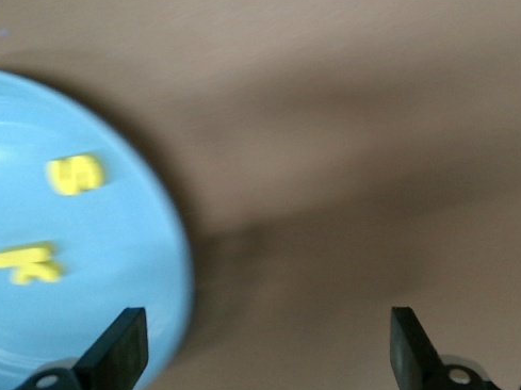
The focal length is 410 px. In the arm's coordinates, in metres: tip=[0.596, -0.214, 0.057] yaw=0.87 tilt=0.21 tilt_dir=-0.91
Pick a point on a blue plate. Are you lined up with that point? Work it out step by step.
Blue plate: pixel (69, 236)
Going straight down, the gripper lands at: (282, 241)
Offset right in the picture ≈ -0.114 m
Offset up in the picture ≈ 0.006 m
Picture right, in the arm's axes = (cos(yaw), sin(yaw)) = (cos(0.87), sin(0.87)) = (0.645, 0.764)
Picture up, in the arm's axes = (-sin(yaw), cos(yaw)) = (-0.764, 0.645)
Move = offset right × picture right + offset up × picture up = -0.114 × (0.645, 0.764) + 0.006 × (-0.764, 0.645) = (-0.078, -0.083) m
New position = tip + move = (0.596, -0.214) + (-0.078, -0.083) = (0.518, -0.297) m
Length of the move = √((-0.078)² + (-0.083)²) = 0.114 m
Lined up (within 0.02 m)? 0.114 ≥ 0.02, so no
